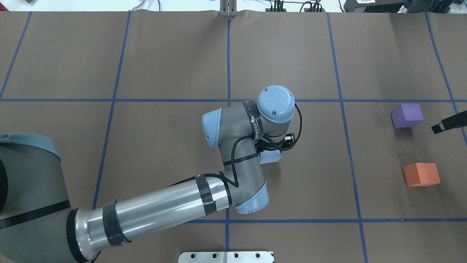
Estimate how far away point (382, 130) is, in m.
0.862
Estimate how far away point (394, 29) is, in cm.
102.4
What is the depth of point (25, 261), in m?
0.404
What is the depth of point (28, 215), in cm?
40.3
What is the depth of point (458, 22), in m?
1.030
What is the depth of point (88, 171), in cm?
80.1
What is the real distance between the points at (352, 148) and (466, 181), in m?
0.362
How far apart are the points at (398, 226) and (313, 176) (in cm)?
28.0
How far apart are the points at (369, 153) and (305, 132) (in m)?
0.214
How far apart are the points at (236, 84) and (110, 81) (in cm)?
45.9
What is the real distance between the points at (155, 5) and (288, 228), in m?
1.114
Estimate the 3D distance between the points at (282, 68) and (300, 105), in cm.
16.0
